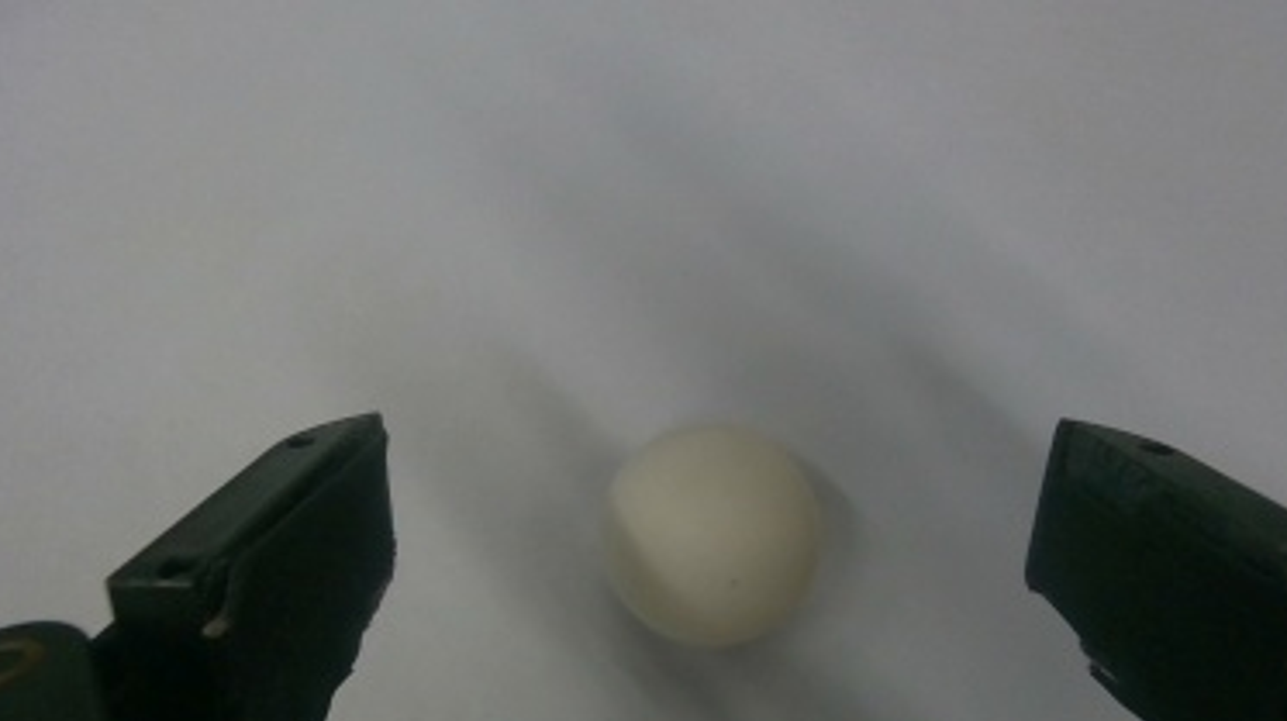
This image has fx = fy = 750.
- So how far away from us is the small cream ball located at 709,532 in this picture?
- 12.1 cm
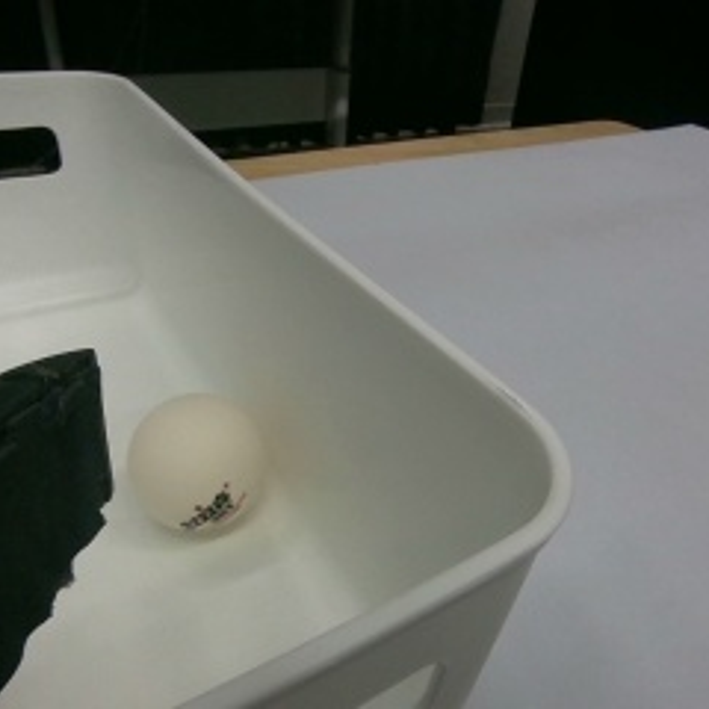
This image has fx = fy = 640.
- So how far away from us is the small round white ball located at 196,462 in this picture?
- 17.8 cm
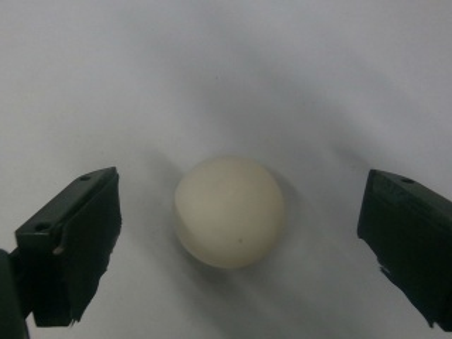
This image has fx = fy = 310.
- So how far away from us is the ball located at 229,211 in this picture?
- 9.5 cm
